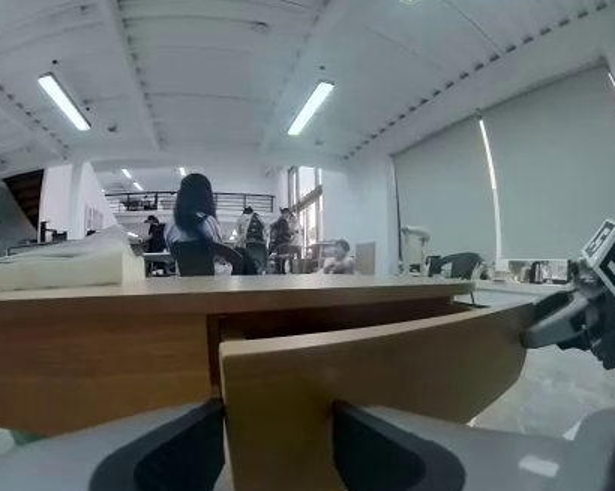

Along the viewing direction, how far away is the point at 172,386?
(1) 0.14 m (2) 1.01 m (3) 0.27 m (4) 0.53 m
1

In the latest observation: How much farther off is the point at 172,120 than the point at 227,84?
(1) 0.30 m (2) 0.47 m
2

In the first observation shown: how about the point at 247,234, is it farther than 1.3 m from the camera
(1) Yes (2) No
1

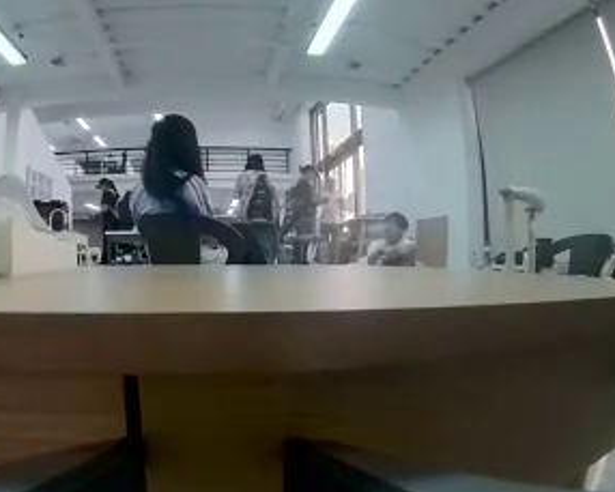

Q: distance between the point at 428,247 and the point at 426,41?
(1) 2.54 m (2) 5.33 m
1

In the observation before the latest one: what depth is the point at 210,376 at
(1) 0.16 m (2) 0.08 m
1

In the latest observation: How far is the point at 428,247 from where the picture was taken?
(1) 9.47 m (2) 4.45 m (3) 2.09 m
2

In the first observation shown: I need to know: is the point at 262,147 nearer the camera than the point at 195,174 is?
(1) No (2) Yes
1

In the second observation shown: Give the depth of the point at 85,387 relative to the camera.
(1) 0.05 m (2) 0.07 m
2

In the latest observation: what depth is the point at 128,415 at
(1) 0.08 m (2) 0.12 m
1

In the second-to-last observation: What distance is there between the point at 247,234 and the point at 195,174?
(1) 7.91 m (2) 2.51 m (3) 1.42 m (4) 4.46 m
3

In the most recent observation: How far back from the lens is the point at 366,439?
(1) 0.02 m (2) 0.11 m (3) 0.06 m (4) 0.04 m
2

